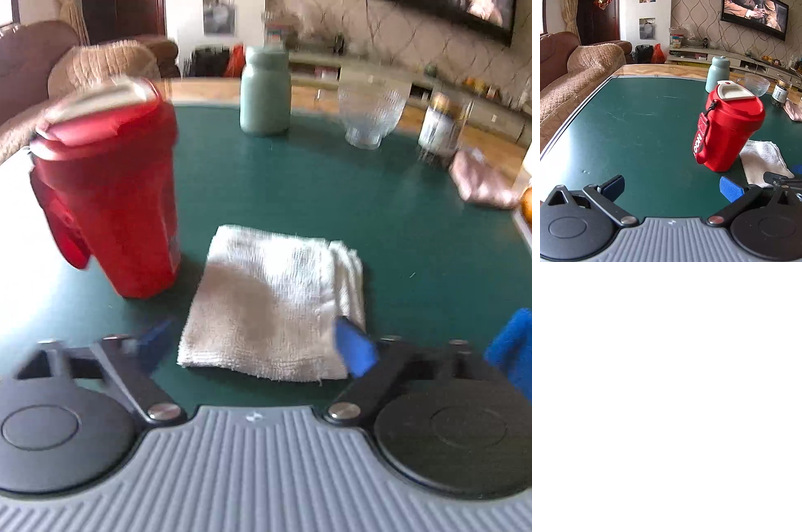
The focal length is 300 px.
Does the red cup at <109, 192> fall at a range of less than 90 mm from the camera?
Answer: no
What distance is the white cloth at <273, 303> from the camera at?
Answer: 234 mm, roughly.
how far away is the pink cloth at <478, 182> from the red cup at <109, 192>
Answer: Best guess: 499 mm.
For this photo, is the surface at <51, 172> or the jar at <443, 127> closer to the camera?
Answer: The surface at <51, 172>, it seems.
What depth does the camera see the pink cloth at <478, 182> at?
Answer: 386 mm or so.
What's the depth to the pale green bottle at <265, 96>?
Answer: Around 419 mm.
What depth does the camera see the surface at <46, 243> at?
Answer: Depth: 286 mm.
